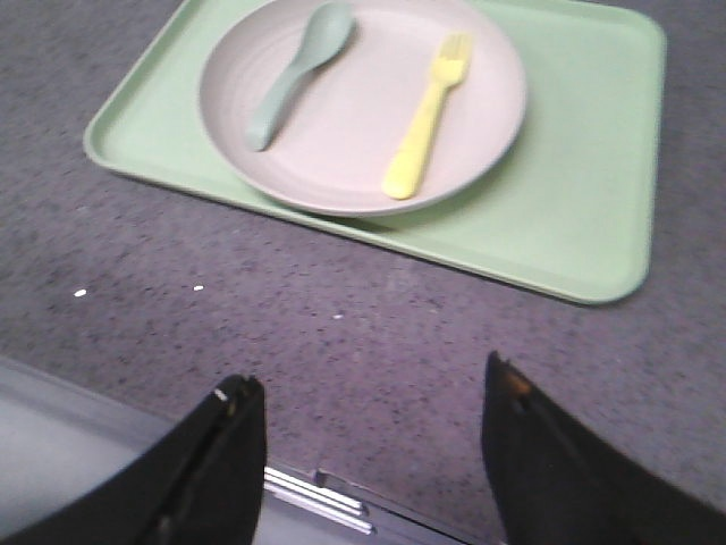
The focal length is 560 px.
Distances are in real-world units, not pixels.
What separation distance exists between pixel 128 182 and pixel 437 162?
21.4cm

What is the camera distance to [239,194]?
37.6 cm

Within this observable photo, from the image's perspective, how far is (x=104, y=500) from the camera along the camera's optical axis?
0.071 metres

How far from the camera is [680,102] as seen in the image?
401 millimetres

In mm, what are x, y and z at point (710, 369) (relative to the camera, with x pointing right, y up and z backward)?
(189, -59, -303)

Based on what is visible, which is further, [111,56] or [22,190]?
[111,56]

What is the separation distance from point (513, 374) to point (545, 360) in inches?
8.59

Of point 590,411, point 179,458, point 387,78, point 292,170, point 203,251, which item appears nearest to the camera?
point 179,458

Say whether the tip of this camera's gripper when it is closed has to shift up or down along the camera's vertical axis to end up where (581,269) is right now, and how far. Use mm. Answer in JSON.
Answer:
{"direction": "up", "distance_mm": 26}

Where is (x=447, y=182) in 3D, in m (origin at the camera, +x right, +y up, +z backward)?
(0.058, 0.051, -0.369)

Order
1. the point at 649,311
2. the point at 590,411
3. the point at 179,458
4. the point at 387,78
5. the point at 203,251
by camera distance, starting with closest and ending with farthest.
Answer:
the point at 179,458 → the point at 590,411 → the point at 649,311 → the point at 203,251 → the point at 387,78

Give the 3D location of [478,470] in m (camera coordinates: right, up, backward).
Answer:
(0.060, -0.107, -0.284)

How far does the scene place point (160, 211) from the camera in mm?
376

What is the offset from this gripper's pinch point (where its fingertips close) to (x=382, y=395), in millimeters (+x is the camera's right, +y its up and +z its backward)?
(10, -43, -189)

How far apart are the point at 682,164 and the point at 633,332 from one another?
13.3 cm

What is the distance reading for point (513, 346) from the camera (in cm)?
31.5

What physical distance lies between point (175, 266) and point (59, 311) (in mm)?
72

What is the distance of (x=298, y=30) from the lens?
444 mm

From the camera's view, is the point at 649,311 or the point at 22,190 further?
the point at 22,190

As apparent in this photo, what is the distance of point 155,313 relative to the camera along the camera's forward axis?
338 mm

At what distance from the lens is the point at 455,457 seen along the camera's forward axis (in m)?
0.288

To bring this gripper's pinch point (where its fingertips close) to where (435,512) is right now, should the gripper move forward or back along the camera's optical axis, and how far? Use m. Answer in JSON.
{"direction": "forward", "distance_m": 0.159}

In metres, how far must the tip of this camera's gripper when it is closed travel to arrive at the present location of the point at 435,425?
0.192

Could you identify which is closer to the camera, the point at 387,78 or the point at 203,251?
the point at 203,251

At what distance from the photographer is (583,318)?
0.322 meters

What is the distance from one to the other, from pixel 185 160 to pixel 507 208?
224 millimetres

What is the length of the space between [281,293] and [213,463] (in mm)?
257
